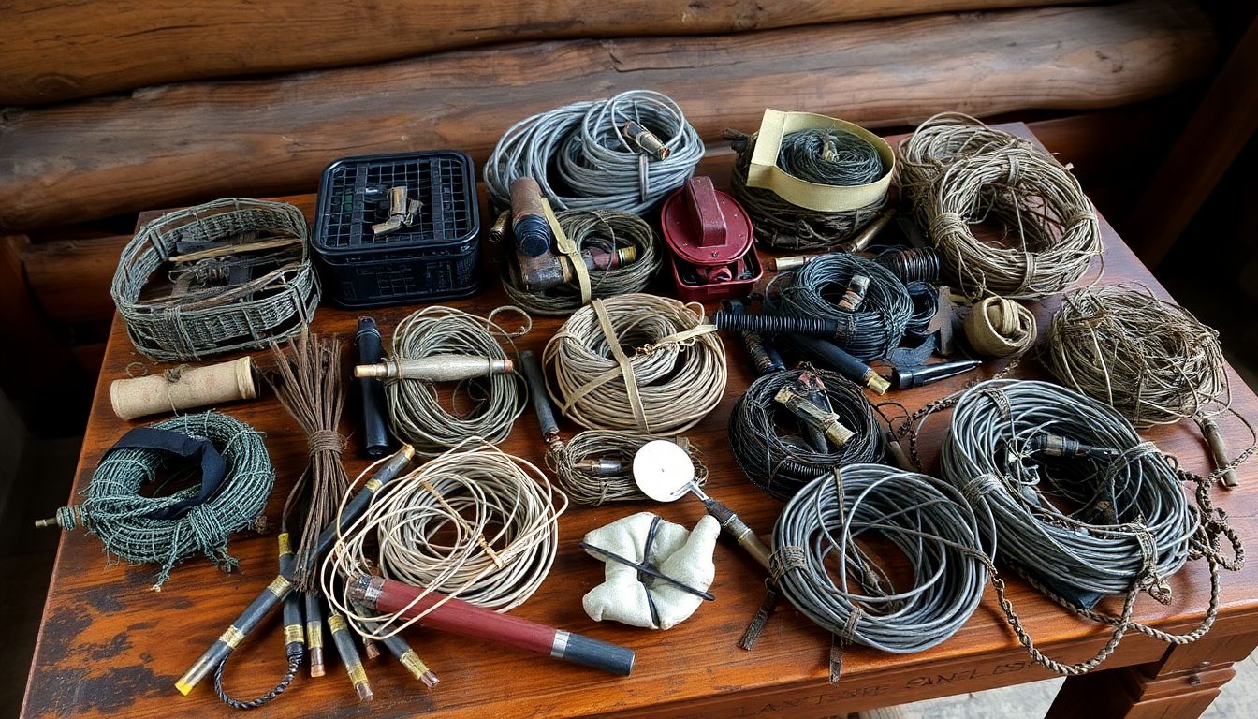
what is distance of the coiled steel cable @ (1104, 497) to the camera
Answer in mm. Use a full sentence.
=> The distance from the camera to the coiled steel cable @ (1104, 497) is 1200 mm.
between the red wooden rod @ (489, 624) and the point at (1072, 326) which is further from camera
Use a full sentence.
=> Of the red wooden rod @ (489, 624) and the point at (1072, 326), the camera is farther from the point at (1072, 326).
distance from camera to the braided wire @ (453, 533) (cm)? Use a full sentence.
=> The camera is separated from the braided wire @ (453, 533) by 119.8 cm.
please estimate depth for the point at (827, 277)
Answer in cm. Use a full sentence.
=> Seen from the camera, the point at (827, 277) lies at a depth of 137.0 cm.
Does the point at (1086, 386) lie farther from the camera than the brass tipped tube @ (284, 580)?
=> Yes.
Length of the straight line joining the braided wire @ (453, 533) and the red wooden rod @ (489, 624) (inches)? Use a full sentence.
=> The braided wire @ (453, 533) and the red wooden rod @ (489, 624) are 5.9 in apart.
